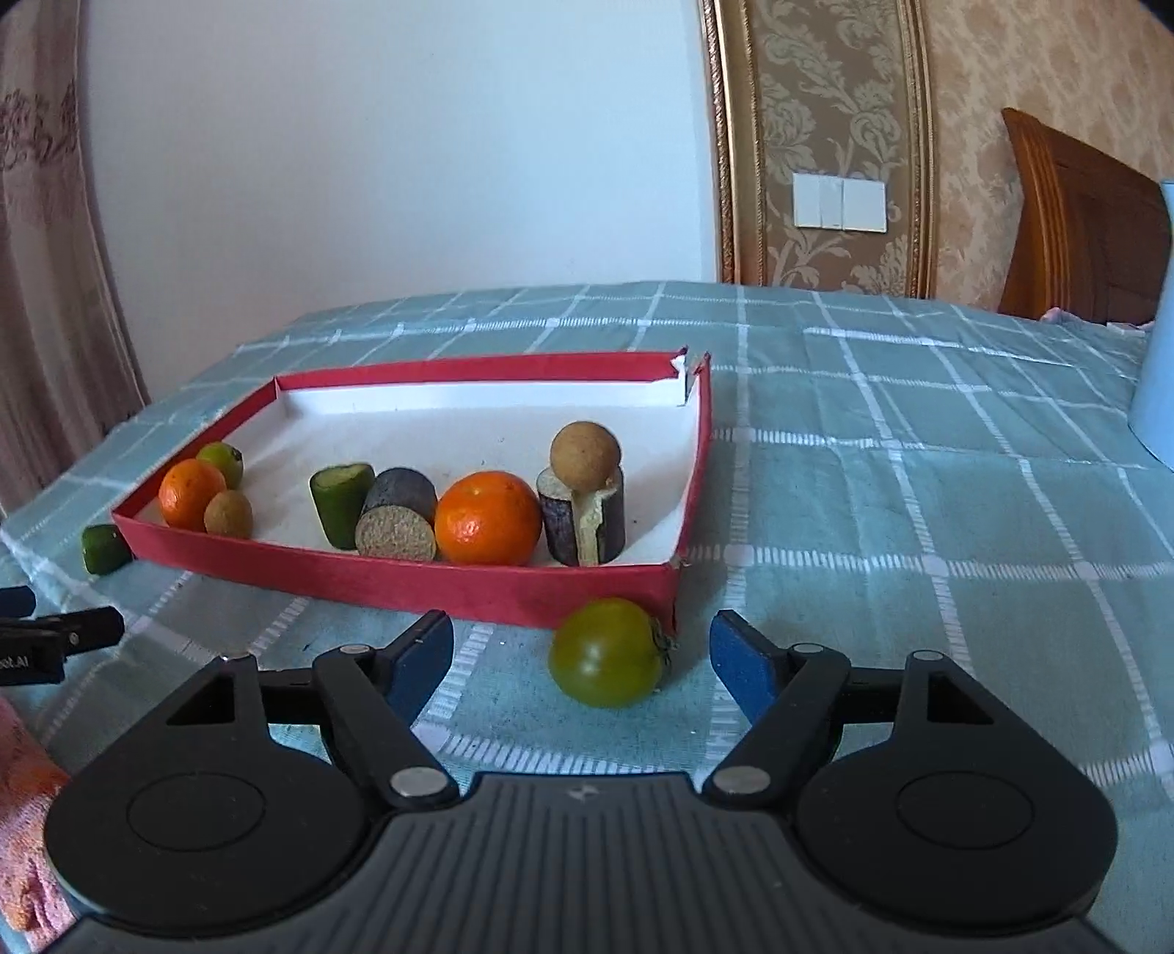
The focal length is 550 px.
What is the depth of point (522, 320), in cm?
53.5
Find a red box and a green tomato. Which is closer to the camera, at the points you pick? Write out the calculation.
Red box: at (412, 591), depth ~ 19.5 cm
Green tomato: at (607, 652), depth ~ 15.1 cm
Comparison: 15.1 < 19.5
Closer to the camera: green tomato
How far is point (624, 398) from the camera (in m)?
0.334
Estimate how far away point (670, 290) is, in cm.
58.7
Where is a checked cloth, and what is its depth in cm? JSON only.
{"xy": [918, 514], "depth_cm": 22.7}
